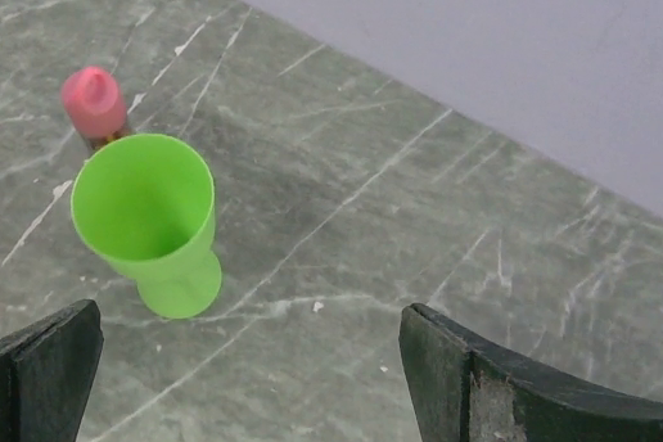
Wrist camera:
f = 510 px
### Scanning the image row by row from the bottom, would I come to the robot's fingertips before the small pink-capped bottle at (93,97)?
yes

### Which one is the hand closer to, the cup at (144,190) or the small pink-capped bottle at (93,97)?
cup

